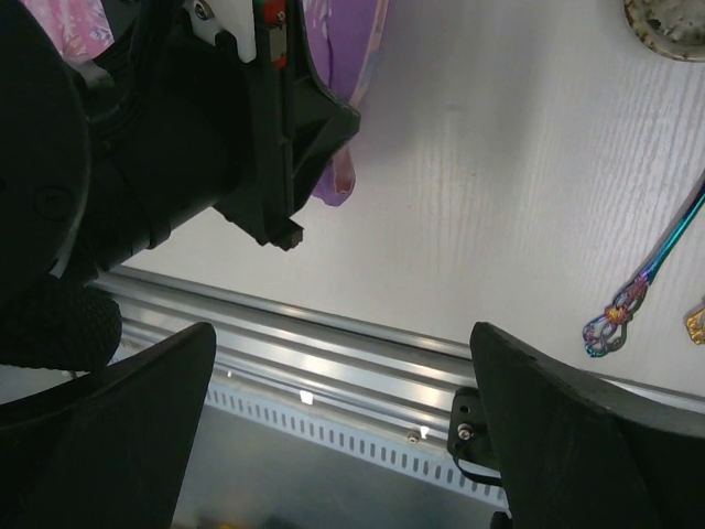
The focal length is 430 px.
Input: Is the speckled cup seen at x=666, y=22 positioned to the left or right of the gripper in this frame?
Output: right
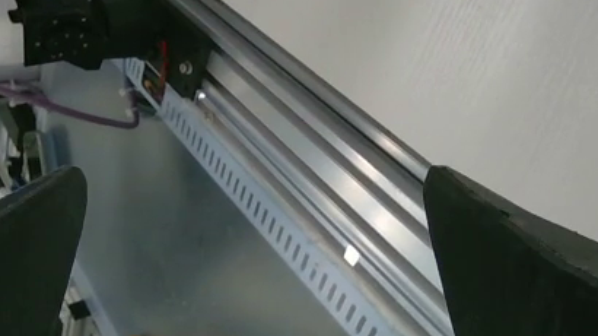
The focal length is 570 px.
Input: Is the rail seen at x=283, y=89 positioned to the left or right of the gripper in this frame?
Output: right
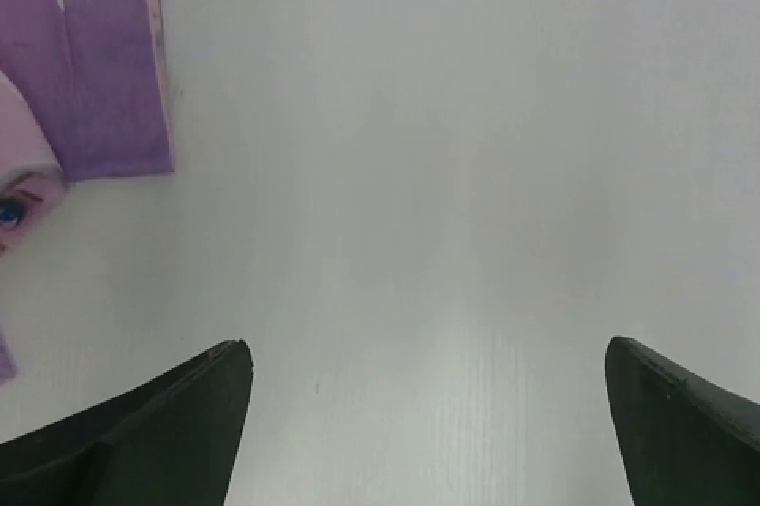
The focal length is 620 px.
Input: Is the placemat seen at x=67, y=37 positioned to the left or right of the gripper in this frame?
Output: left
